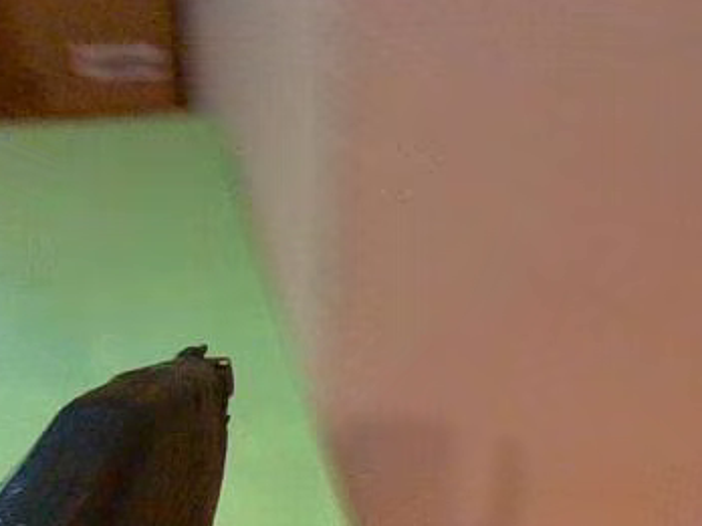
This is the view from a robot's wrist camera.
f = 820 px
**From this vantage point, how far off is point (136, 416)? Tell me briefly.**
7.9 cm from the camera.

**From this vantage point, how far off is point (487, 172)? Tell me briefly.**
25.7 cm from the camera.

**From this vantage point, how far off is point (402, 190)? Tell me briefly.**
25.5 cm from the camera.

**From this vantage point, how far off is point (170, 323)? Tell me briefly.**
39.4 cm from the camera.

